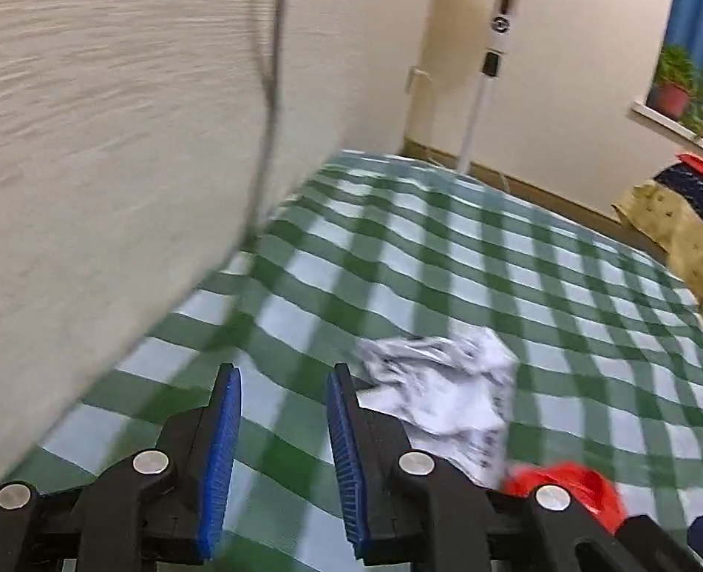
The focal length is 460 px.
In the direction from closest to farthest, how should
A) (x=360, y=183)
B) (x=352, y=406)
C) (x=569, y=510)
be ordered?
(x=569, y=510), (x=352, y=406), (x=360, y=183)

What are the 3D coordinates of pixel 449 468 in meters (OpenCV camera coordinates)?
(0.019, 0.034, 0.081)

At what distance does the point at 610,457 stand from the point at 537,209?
327 mm

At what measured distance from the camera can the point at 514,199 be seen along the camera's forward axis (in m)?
0.503

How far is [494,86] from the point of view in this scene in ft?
4.361

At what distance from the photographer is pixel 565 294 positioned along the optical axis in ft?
1.304

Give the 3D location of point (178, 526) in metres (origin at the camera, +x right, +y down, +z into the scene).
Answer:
(-0.026, 0.039, 0.062)

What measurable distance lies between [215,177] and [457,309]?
193 millimetres

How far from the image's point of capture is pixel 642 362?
1.034ft

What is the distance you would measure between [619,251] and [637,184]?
119.7 centimetres

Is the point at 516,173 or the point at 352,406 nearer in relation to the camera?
the point at 352,406

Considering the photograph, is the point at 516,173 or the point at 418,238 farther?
the point at 516,173

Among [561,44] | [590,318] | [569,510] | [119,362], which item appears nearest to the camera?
[569,510]

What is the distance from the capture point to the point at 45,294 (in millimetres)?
142

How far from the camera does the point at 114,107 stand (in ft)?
0.474

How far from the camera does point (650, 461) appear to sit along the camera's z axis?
240 millimetres

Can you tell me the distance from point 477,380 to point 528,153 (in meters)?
1.384

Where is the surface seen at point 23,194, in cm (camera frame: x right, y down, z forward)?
(-10.3, -2.9, 11.5)

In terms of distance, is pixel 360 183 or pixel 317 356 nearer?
pixel 317 356

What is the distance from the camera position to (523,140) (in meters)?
1.403

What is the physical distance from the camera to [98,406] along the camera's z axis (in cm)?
17.6

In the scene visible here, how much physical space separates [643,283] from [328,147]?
398 millimetres

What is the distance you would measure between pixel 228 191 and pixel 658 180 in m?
1.128
